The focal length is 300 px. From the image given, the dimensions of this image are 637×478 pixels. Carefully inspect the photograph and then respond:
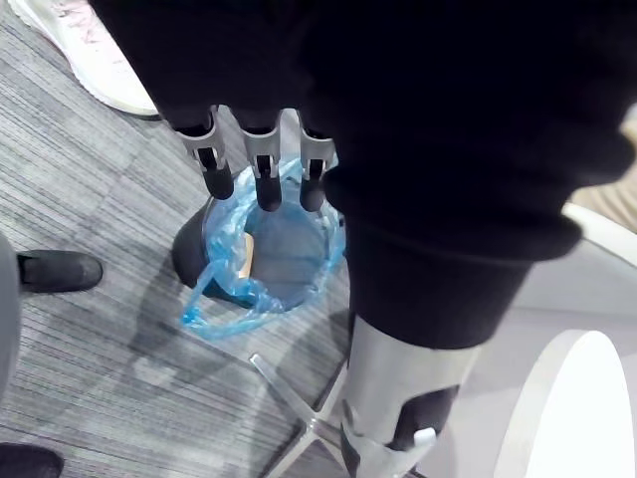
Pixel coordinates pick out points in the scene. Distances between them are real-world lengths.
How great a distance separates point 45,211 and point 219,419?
49.8 cm

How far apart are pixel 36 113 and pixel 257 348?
574 mm

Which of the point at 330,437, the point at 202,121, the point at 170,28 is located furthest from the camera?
the point at 330,437

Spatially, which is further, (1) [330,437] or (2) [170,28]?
(1) [330,437]

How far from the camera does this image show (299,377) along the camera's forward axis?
741 mm

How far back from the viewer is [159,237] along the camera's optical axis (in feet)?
1.850

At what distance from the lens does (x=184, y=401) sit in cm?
58.7

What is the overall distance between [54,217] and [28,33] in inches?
11.44

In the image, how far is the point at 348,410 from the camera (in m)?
0.100

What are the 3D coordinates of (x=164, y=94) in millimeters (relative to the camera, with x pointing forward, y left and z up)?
(67, 36, 35)

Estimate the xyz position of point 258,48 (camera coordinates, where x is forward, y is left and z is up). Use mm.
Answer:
(52, 12, 35)

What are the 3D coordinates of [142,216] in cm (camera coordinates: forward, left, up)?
(54.7, 33.3, 5.9)

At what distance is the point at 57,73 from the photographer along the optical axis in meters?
0.474

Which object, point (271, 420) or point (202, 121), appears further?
point (271, 420)

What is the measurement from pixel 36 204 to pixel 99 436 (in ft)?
1.297

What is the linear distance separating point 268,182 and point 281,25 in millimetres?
114

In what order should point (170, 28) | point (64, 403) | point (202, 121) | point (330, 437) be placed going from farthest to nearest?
1. point (330, 437)
2. point (64, 403)
3. point (202, 121)
4. point (170, 28)

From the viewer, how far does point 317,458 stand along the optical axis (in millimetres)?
747

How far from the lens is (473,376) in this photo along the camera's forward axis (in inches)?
36.57

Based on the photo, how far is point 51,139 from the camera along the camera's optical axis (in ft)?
1.549

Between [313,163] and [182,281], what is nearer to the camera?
[313,163]

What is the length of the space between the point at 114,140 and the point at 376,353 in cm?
62.4

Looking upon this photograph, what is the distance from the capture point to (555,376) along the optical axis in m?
0.254
